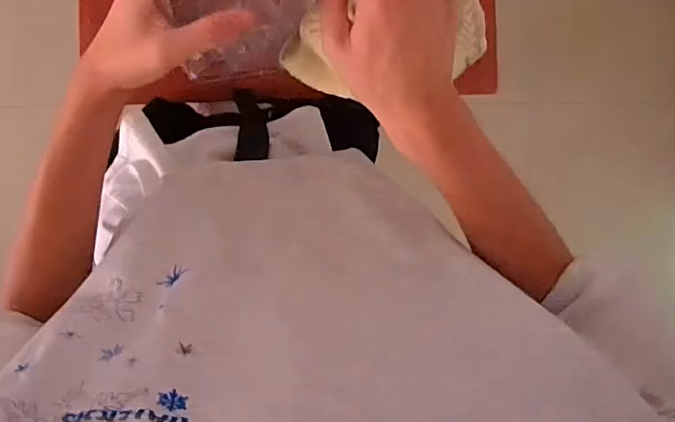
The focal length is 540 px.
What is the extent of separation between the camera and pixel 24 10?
68.78 inches

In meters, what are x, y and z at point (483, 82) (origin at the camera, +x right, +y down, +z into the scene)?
(0.261, -0.217, 0.907)

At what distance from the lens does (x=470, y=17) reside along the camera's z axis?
0.42 meters

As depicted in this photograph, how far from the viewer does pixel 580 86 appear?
1888 millimetres

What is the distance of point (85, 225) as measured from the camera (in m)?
0.39

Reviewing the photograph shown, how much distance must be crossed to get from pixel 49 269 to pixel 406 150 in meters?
0.28

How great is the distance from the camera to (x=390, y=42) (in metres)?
0.34

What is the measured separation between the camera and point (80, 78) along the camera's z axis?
0.34m

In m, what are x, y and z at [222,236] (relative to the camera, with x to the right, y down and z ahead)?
(-0.086, 0.020, 0.404)

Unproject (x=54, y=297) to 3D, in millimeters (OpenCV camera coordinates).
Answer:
(-220, 77, 384)

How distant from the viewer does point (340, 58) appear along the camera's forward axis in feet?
1.15

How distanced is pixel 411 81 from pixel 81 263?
29.1 centimetres

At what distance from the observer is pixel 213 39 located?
1.026 feet

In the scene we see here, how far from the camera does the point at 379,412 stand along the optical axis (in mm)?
255
